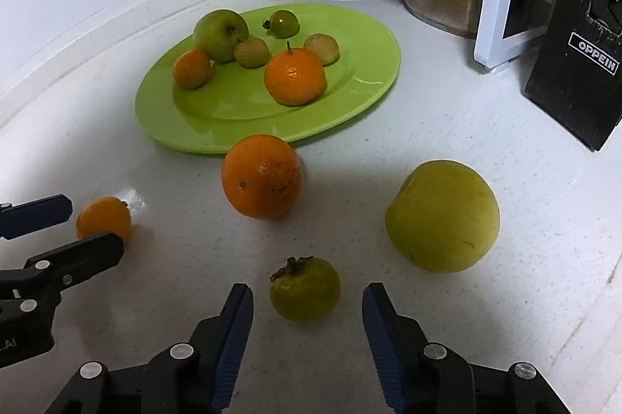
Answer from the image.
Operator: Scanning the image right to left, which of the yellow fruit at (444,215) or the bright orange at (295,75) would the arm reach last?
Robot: the bright orange
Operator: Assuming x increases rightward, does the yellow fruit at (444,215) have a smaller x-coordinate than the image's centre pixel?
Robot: no
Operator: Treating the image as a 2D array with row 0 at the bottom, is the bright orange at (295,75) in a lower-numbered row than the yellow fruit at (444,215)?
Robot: no
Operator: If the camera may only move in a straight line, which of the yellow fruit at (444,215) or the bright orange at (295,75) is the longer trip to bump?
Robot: the bright orange
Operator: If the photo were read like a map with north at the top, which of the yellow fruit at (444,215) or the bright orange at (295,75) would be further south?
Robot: the yellow fruit
